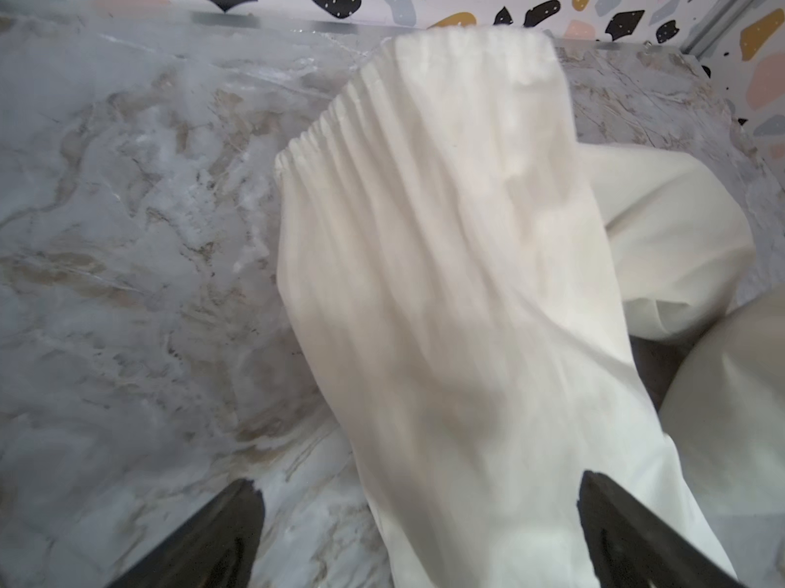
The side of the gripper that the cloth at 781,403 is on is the right.
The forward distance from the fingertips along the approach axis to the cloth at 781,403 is 7 centimeters.
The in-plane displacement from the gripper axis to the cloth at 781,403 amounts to 18 centimeters to the right and 3 centimeters down.
